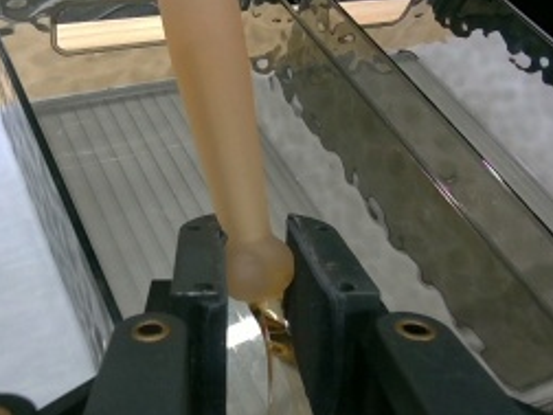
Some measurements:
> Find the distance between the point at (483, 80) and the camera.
39.3 cm
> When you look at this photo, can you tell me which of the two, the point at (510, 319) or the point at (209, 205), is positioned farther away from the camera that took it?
The point at (209, 205)
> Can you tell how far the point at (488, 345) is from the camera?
21.6 cm
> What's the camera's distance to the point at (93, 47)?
26.5 cm
